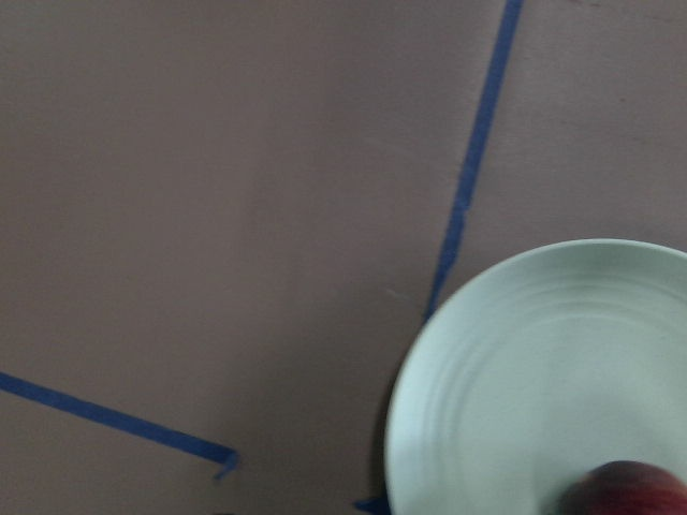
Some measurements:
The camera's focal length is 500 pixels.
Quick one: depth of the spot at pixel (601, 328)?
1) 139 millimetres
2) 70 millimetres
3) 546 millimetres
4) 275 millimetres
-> 4
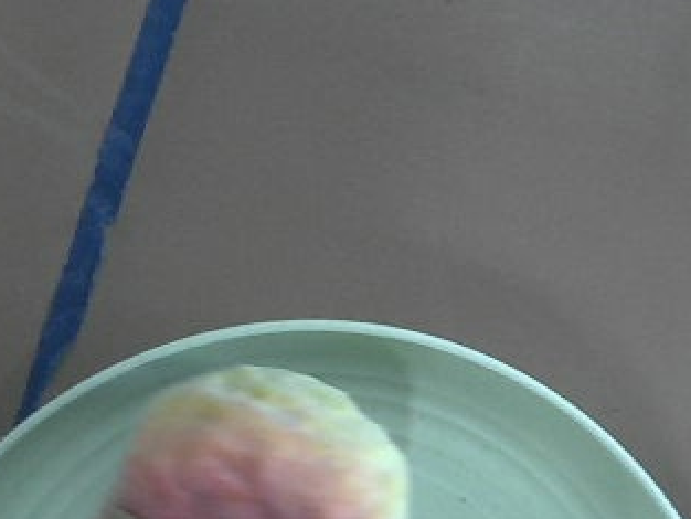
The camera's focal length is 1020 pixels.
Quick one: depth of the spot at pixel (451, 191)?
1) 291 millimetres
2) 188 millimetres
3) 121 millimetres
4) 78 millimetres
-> 1
